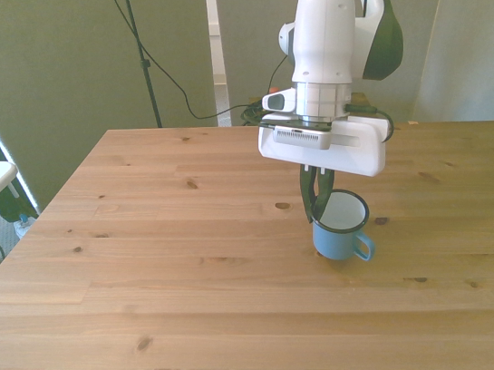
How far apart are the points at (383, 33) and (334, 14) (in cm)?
11.6
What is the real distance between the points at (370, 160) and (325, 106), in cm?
9.5
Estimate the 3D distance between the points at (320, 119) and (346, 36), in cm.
11.5
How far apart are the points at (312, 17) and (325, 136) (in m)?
0.16
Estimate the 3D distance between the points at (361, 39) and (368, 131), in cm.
15.4
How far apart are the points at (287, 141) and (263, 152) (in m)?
0.05
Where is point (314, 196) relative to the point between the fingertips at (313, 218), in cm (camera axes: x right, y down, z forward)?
0.0, -3.8, -2.2
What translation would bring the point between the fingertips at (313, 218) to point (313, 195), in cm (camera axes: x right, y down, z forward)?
-0.3, -3.9, -2.1
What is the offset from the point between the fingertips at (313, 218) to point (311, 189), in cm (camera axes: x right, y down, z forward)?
-0.6, -4.9, -2.1
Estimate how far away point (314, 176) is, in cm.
54.7
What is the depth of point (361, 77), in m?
0.58
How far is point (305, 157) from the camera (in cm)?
54.2
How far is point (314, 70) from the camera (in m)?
0.48
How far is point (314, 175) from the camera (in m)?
0.56
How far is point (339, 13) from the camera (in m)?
0.46
